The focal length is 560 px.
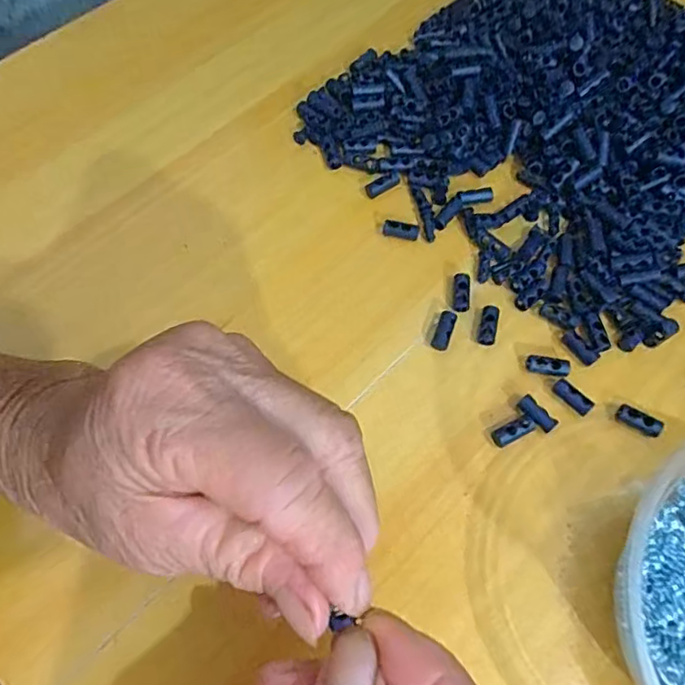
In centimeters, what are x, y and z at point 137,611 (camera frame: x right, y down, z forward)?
(-7.9, 10.4, 21.6)

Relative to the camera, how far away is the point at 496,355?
26.2cm

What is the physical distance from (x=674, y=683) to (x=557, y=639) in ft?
0.130

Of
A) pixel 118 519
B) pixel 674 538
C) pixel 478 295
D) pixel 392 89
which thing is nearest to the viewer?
pixel 118 519

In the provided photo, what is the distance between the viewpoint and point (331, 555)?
0.138 meters

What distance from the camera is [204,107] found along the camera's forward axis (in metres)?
0.318

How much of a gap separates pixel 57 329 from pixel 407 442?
0.175 m

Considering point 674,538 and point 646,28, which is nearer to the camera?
point 674,538

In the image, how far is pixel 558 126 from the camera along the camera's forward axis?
29.3cm

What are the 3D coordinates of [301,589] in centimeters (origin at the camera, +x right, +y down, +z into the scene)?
(-1.1, 6.5, 14.6)

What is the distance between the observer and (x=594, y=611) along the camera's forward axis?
21.9 cm

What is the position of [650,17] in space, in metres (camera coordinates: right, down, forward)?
(0.185, -0.196, 0.335)

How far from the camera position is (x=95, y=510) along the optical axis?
15.3 centimetres

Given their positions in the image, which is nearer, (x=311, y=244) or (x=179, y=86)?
(x=311, y=244)

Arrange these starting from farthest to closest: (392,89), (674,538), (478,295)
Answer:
1. (392,89)
2. (478,295)
3. (674,538)

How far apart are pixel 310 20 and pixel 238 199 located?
0.461 feet

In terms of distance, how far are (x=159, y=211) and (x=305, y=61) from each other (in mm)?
131

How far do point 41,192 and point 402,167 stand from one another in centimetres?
19.3

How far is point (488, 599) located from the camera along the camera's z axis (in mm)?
219

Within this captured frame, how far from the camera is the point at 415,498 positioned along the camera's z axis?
0.774 feet

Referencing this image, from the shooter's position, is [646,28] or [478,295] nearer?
[478,295]

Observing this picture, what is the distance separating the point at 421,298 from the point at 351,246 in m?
0.045

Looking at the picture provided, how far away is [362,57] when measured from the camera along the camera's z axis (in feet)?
1.074
